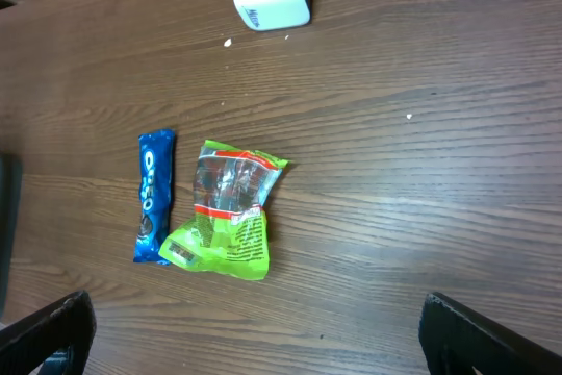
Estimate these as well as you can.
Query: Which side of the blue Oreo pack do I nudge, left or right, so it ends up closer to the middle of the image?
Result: left
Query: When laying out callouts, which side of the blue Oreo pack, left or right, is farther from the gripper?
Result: left
